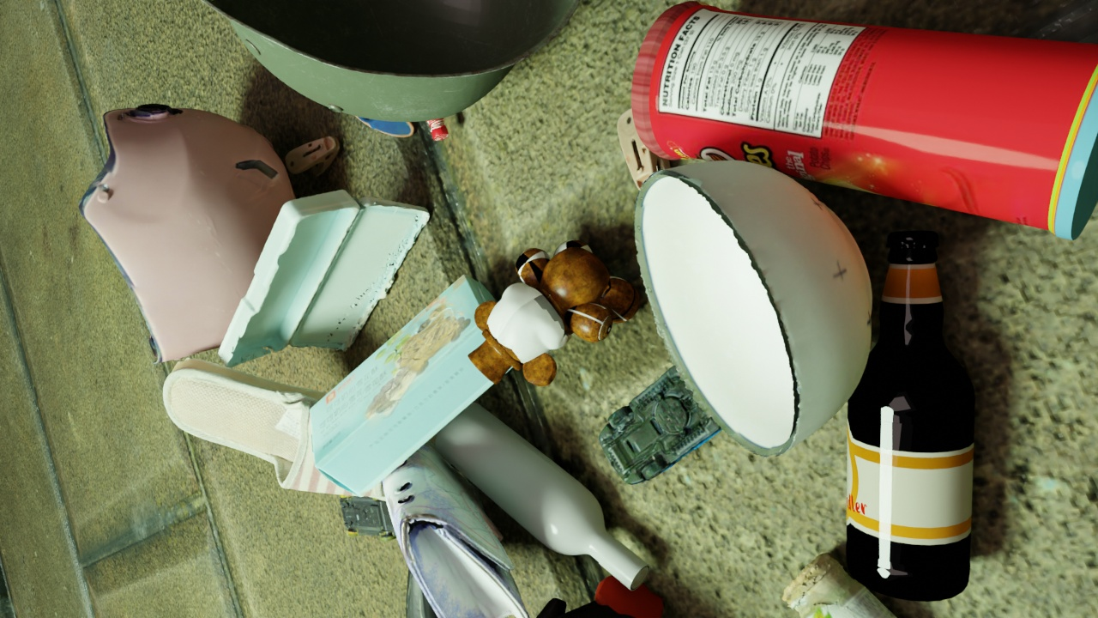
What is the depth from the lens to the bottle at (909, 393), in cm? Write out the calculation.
Edges: (918, 229), (909, 601)
True size across the view ~ 19.0 cm
Apparent size = sqrt((918 - 909)**2 + (601 - 229)**2) = 372 px
Focal length ~ 790 px
Distance = focal length * true size / apparent size = 790 * 19.0 / 372 = 40.3 cm
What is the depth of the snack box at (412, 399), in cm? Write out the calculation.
Edges: (313, 452), (492, 297)
True size across the view ~ 18.1 cm
Apparent size = sqrt((492 - 313)**2 + (452 - 297)**2) = 237 px
Distance = focal length * true size / apparent size = 790 * 18.1 / 237 = 60.3 cm
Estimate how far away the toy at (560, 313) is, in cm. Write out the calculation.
Edges: (598, 256), (491, 381)
True size across the view ~ 11.1 cm
Apparent size = sqrt((598 - 491)**2 + (381 - 256)**2) = 165 px
Distance = focal length * true size / apparent size = 790 * 11.1 / 165 = 53.1 cm
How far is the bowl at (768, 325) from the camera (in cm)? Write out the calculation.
Edges: (753, 162), (753, 451)
True size across the view ~ 14.8 cm
Apparent size = 451 - 162 = 289 px
Distance = focal length * true size / apparent size = 790 * 14.8 / 289 = 40.5 cm
